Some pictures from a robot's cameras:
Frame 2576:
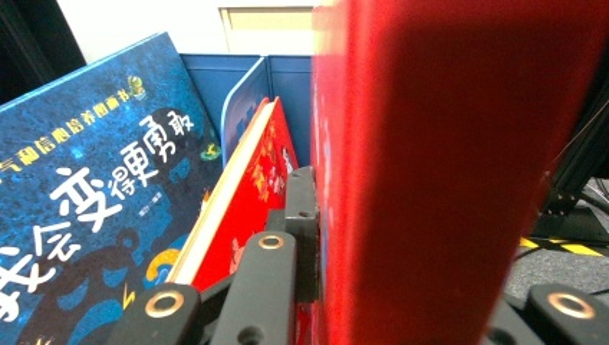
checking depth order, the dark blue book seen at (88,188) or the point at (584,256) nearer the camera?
the dark blue book seen at (88,188)
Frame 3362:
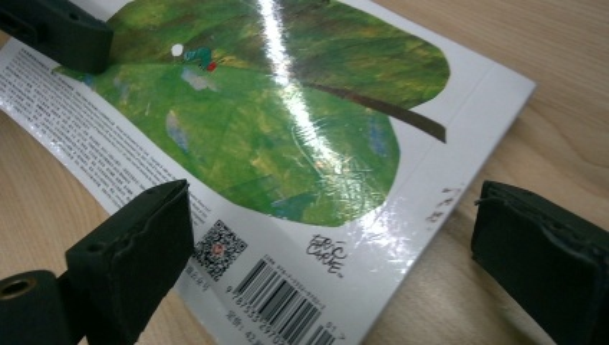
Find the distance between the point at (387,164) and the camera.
around 10.0 cm
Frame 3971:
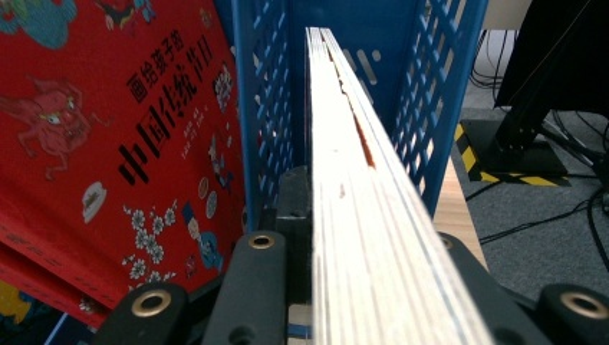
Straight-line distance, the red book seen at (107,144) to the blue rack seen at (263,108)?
around 7.2 cm
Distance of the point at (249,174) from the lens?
around 13.6 cm
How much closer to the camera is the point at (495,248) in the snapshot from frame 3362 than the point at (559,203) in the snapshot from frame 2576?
106.3 cm
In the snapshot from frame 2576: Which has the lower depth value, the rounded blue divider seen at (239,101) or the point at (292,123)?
the rounded blue divider seen at (239,101)
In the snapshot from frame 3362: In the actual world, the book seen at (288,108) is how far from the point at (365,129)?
around 2.6 cm
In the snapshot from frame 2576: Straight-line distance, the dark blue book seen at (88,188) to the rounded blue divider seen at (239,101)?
around 9.9 cm
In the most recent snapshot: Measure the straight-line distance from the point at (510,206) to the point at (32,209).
around 122.5 cm
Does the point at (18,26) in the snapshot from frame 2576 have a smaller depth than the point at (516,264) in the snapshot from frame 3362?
nope
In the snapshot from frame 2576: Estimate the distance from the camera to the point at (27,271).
around 14.8 cm
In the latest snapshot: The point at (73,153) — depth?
around 8.8 cm
